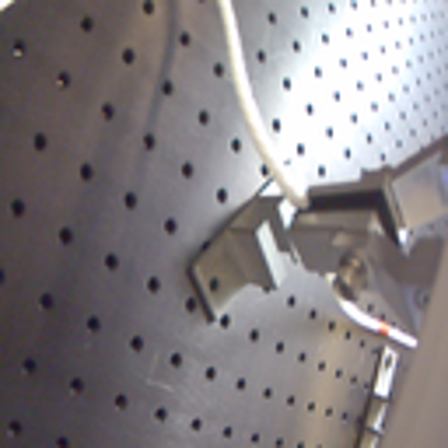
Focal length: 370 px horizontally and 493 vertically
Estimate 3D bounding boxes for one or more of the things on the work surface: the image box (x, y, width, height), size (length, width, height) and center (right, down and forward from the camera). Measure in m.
metal bracket: [192, 186, 102, 132], [0.067, 0.037, 0.029], [0.018, 0.013, 0.207] m

